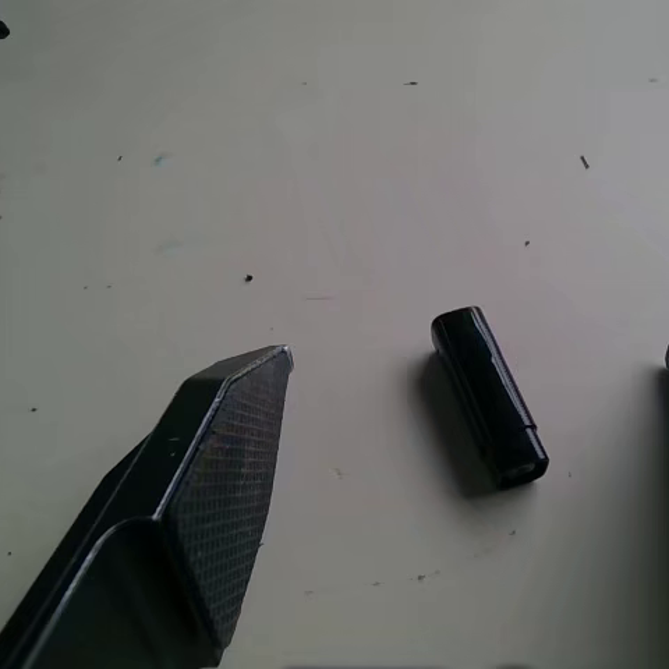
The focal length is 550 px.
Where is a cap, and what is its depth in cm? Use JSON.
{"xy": [487, 397], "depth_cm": 9.7}
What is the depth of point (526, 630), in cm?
8.4
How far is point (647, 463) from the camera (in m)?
0.097
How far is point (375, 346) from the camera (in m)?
0.116
